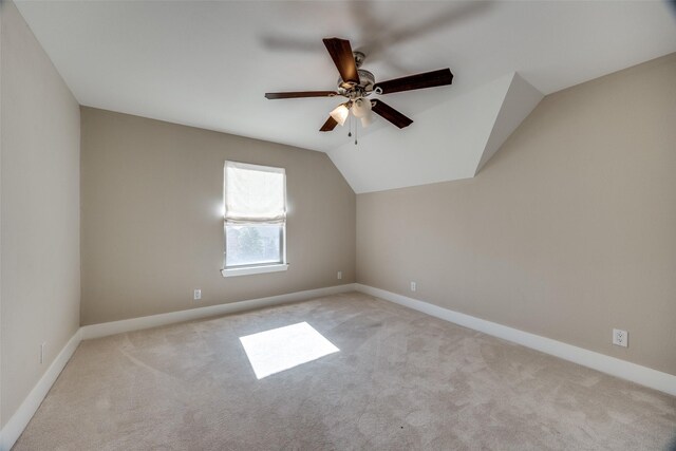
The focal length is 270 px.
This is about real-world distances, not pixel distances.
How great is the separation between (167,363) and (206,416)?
35.7 inches

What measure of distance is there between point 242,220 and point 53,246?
1.89 meters

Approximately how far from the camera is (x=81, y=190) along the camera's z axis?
2834mm

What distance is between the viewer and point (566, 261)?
246cm

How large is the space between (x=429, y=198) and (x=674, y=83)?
2196 millimetres

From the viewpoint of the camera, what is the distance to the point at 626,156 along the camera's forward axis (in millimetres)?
2139

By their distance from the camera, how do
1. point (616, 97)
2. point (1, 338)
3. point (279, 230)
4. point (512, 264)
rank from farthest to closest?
point (279, 230) → point (512, 264) → point (616, 97) → point (1, 338)

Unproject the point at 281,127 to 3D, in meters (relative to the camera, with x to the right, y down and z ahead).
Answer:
(-0.71, -1.23, 3.40)

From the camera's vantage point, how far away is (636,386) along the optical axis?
2.03 m

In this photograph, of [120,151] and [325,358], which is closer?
[325,358]

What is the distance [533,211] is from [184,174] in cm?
393

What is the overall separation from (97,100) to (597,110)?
4.64 metres

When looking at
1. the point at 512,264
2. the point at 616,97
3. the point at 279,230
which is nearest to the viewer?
the point at 616,97

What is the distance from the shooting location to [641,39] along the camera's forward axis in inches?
71.1

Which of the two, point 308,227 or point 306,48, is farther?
point 308,227

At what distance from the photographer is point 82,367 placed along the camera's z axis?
90.3 inches

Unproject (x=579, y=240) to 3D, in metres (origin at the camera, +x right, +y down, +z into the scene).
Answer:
(2.11, 0.13, 2.38)

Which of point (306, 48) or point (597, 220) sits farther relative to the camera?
point (597, 220)

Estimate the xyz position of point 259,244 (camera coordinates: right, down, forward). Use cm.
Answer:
(-116, 28, 400)

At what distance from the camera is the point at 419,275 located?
150 inches

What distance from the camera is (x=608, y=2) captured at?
152cm

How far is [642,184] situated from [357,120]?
102 inches

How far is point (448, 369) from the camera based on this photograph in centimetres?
227
